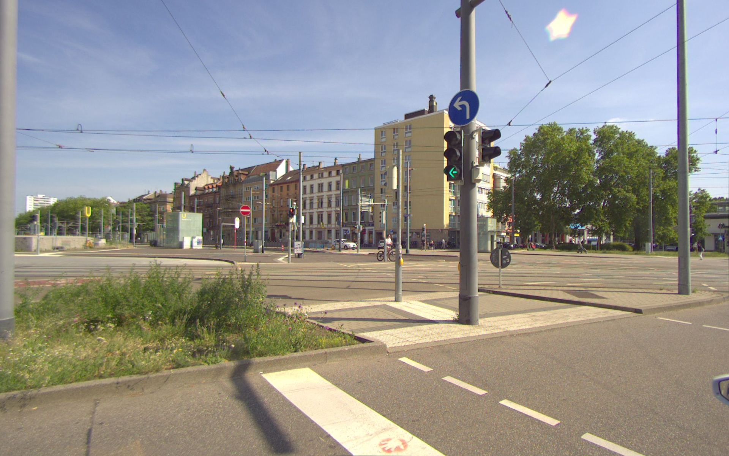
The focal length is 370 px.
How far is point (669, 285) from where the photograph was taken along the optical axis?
11.8 metres

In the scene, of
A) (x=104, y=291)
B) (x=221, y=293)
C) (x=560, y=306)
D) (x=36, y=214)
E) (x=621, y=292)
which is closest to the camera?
(x=104, y=291)

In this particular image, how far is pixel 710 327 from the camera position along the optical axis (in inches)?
249

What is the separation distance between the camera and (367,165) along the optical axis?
75.4 metres

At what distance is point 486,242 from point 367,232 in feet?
106

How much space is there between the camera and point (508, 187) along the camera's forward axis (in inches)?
2455

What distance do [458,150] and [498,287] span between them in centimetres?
539

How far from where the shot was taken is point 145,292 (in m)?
5.86

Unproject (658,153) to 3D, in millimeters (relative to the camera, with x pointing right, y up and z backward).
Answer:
(51544, 13134, -66098)

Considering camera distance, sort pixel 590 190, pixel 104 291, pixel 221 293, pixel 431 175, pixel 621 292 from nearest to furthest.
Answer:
pixel 104 291 → pixel 221 293 → pixel 621 292 → pixel 590 190 → pixel 431 175

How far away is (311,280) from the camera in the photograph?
12.3 m

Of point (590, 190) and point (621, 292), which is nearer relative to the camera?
point (621, 292)

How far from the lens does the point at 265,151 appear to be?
18.5 meters

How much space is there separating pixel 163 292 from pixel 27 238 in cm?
3811

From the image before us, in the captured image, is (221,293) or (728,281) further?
(728,281)

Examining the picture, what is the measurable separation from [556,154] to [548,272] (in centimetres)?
4460

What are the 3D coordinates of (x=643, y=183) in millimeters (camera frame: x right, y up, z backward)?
(41564, 6812, -56218)

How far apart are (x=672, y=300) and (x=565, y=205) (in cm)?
6038

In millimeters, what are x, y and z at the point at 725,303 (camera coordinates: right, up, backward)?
(8379, -1627, -8752)

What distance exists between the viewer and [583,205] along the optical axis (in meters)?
60.0

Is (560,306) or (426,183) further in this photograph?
(426,183)

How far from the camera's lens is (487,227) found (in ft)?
154

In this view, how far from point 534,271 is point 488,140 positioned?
11.9 metres
